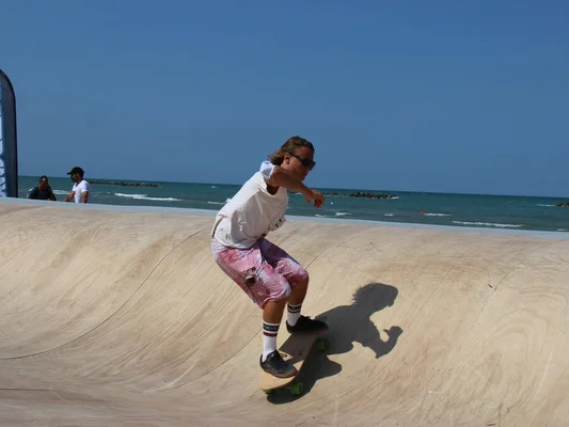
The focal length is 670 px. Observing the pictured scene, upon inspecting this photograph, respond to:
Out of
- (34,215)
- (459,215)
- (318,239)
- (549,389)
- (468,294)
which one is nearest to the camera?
(549,389)

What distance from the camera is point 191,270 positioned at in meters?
5.51

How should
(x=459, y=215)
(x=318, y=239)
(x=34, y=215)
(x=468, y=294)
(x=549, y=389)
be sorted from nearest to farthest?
(x=549, y=389), (x=468, y=294), (x=318, y=239), (x=34, y=215), (x=459, y=215)

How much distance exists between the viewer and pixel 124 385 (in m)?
4.27

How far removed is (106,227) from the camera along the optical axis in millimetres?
6675

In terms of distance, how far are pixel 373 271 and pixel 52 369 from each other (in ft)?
7.48

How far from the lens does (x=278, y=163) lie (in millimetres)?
3965

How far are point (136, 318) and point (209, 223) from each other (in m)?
1.36

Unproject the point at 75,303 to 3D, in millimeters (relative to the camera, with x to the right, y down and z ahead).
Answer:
(-1779, 767, 5702)

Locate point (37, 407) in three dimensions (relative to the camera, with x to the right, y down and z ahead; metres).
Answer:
(-1.24, 0.97, 3.36)

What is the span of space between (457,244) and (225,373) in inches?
74.8

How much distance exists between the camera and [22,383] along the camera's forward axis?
396 centimetres

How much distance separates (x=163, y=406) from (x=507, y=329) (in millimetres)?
2027

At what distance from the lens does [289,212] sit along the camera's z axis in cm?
3587

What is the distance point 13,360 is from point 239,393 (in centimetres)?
171

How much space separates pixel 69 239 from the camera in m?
6.61

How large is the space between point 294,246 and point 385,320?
52.0 inches

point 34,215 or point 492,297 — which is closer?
point 492,297

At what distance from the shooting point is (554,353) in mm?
3660

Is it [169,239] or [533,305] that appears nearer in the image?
[533,305]

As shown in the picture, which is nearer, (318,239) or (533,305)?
(533,305)

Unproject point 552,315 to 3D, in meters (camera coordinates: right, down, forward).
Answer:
(1.54, 0.59, 3.85)

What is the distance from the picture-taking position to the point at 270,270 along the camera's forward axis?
384cm
